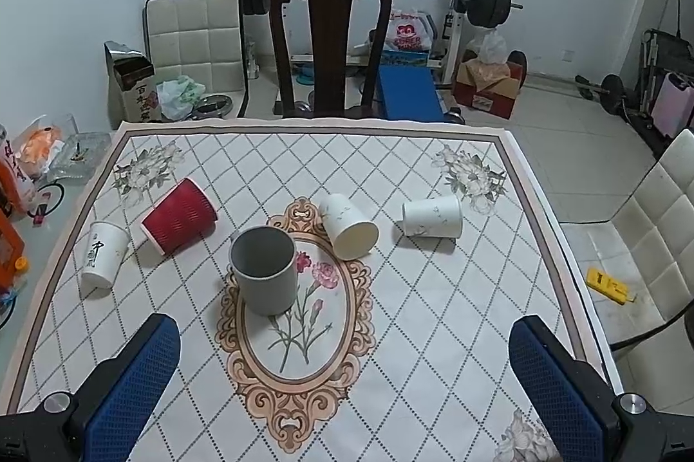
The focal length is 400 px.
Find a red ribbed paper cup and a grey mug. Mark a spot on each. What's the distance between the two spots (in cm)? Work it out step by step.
Red ribbed paper cup: at (179, 216), depth ≈ 56.6 cm
Grey mug: at (264, 261), depth ≈ 52.2 cm
Difference across the image ≈ 15.3 cm
Depth difference = 56.6 - 52.2 = 4.4 cm
Total distance = sqrt(difference across the image^2 + depth difference^2) = sqrt(15.3^2 + 4.4^2) = 15.9 cm
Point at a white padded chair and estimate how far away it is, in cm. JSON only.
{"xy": [682, 231], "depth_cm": 79.8}
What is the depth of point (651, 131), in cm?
220.3
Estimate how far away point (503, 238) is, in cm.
64.3
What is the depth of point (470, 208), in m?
0.69
